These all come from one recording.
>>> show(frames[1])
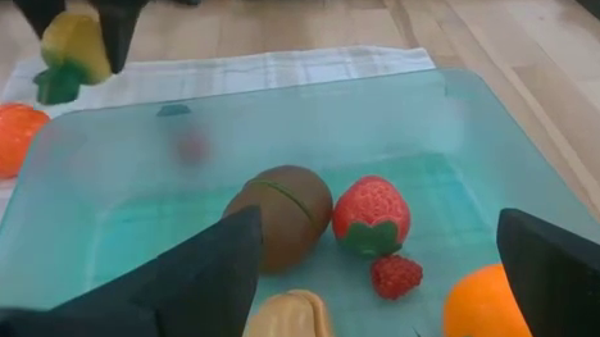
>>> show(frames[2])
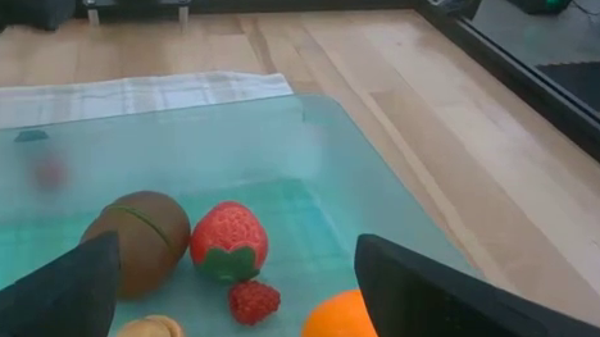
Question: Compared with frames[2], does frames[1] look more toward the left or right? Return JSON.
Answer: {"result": "left"}

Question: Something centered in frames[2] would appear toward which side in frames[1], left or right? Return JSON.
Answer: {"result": "right"}

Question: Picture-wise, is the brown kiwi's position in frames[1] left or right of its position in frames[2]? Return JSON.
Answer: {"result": "right"}

